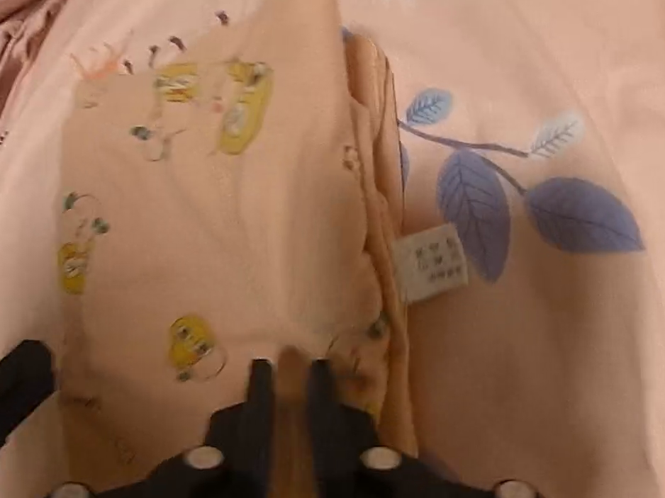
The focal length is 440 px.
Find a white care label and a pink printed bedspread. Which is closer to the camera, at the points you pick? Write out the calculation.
White care label: at (429, 259), depth: about 14.3 cm
Pink printed bedspread: at (610, 3), depth: about 11.8 cm
Depths: 11.8 < 14.3
Closer: pink printed bedspread
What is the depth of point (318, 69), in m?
0.116
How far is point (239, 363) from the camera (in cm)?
14.4
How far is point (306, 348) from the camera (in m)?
0.130
